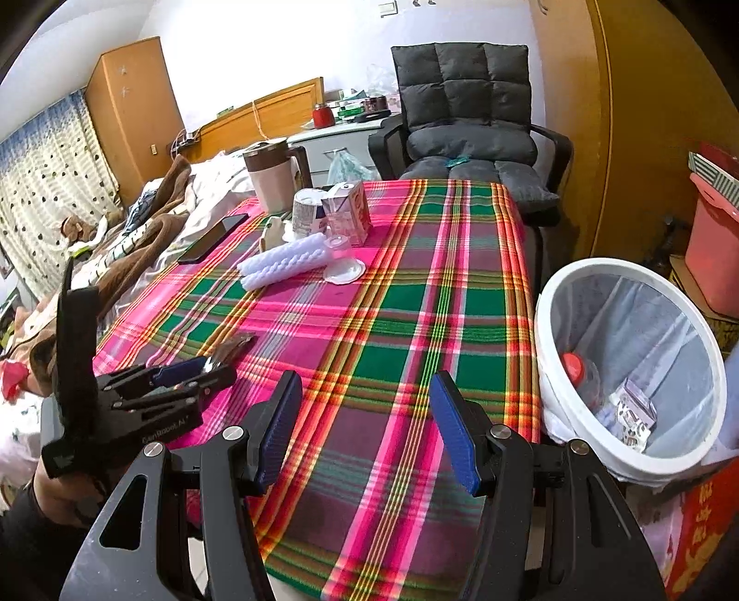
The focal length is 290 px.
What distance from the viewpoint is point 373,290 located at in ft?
0.916

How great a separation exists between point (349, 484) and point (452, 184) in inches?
18.15

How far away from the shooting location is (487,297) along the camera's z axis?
24.0 centimetres

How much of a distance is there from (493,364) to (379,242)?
21.3cm

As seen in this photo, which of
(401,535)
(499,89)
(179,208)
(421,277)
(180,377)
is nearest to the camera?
(401,535)

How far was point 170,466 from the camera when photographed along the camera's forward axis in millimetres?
58

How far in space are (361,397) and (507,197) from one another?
1.251ft

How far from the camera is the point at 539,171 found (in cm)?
69.3

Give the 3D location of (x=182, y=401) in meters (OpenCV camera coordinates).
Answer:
(-0.113, 0.060, 0.146)

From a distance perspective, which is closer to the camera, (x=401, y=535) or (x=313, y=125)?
(x=401, y=535)

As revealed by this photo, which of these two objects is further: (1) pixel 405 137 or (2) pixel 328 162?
(2) pixel 328 162

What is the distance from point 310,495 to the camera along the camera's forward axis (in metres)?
0.145

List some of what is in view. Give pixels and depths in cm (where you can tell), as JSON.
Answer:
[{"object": "carton", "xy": [635, 414]}, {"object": "bed", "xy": [139, 222], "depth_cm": 107.2}, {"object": "grey chair", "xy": [467, 125], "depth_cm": 70.3}, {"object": "white bin", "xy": [550, 324], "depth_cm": 19.1}, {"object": "wrapper", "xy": [236, 345], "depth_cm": 24.6}, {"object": "red-capped bottle", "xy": [578, 370], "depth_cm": 17.2}]

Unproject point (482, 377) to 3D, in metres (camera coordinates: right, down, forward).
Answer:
(0.085, 0.050, 0.183)

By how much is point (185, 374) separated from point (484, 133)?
90.6 centimetres

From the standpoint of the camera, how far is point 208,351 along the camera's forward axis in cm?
26.0

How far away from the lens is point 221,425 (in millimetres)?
193

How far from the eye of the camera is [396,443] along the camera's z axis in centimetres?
16.3
